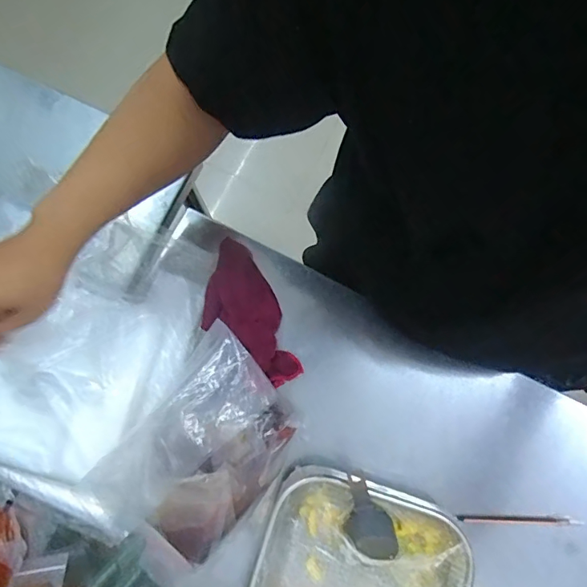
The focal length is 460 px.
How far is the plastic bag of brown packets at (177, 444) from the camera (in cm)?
48.7
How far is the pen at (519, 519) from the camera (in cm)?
52.4
